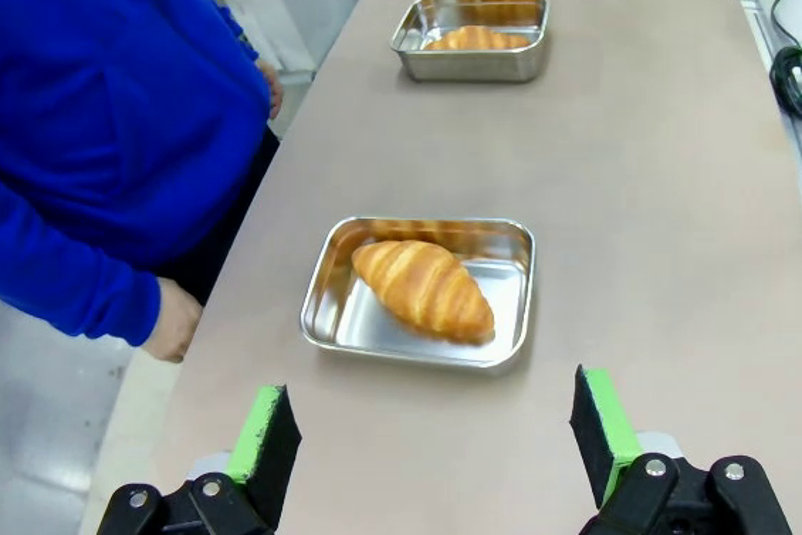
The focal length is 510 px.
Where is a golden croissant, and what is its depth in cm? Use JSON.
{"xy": [416, 277], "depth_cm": 42.2}
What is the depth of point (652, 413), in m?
0.355
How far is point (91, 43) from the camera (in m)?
0.380
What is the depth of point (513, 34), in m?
0.629
